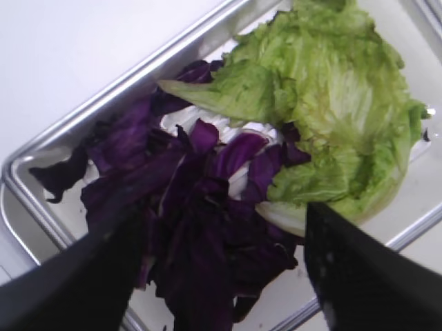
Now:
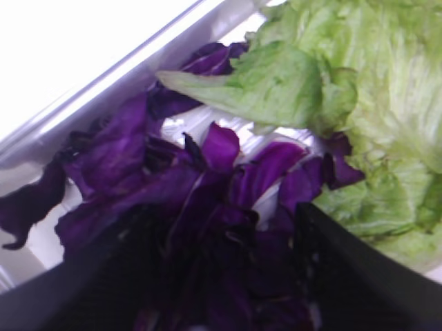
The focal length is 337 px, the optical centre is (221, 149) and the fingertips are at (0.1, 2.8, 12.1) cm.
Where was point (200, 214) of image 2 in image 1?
[186, 184]
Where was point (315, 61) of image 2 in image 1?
[271, 74]
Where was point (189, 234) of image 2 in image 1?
[178, 198]
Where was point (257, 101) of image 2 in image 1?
[230, 101]
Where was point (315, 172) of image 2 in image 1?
[276, 156]
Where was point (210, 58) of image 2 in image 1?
[196, 71]
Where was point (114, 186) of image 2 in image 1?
[124, 162]
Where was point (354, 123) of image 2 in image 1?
[303, 119]
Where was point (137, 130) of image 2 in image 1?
[143, 122]
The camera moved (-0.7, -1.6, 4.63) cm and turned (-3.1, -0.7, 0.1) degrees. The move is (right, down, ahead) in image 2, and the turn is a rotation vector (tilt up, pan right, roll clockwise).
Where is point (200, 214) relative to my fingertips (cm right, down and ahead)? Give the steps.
In image 1: (186, 184)
Lens distortion: small
Without the rotation = (186, 184) rotated by (3.1, 0.7, -0.1) degrees = (190, 166)
Parallax in y = 166 - 214 = -48 px
Pixels from centre = 166 - 149 = 17 px
Depth = (focal length * move down - pixels from centre * move ahead) / parallax = (337 * (-1.6) - 17 * 4.63) / (-48) = (-539.2 - 78.71) / (-48) = -617.91 / (-48) = 12.9 cm
Right of the camera = (x - centre x) * depth / focal length = (200 - 221) * 12.9 / 337 = -0.8 cm
Down from the camera = (y - centre y) * depth / focal length = (214 - 149) * 12.9 / 337 = 2.5 cm
From the fingertips = (right, down, depth) - fingertips = (-0.8, 2.5, 12.9) - (0.1, 2.8, 12.1) = (-0.9, -0.3, 0.8) cm
Between the fingers? maybe
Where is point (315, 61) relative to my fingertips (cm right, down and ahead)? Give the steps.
In image 1: (271, 74)
Lens distortion: small
Without the rotation = (271, 74) rotated by (3.1, 0.7, -0.1) degrees = (276, 54)
Parallax in x = 276 - 315 = -39 px
Pixels from centre = 276 - 221 = 55 px
Depth = (focal length * move right - pixels from centre * move ahead) / parallax = (337 * (-0.7) - 55 * 4.63) / (-39) = (-235.9 - 254.65) / (-39) = -490.55 / (-39) = 12.6 cm
Right of the camera = (x - centre x) * depth / focal length = (315 - 221) * 12.6 / 337 = 3.5 cm
Down from the camera = (y - centre y) * depth / focal length = (61 - 149) * 12.6 / 337 = -3.3 cm
From the fingertips = (right, down, depth) - fingertips = (3.5, -3.3, 12.6) - (0.1, 2.8, 12.1) = (3.4, -6.1, 0.5) cm
Between the fingers? no
